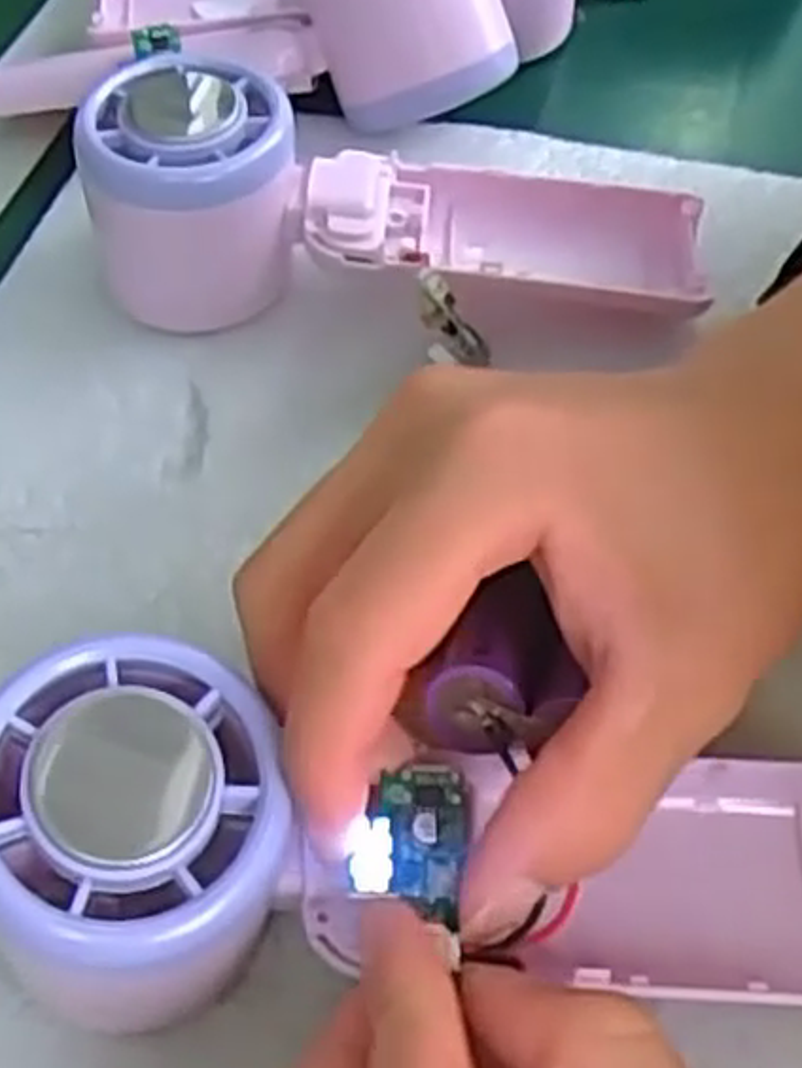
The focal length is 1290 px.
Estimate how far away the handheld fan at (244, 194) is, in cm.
34.2
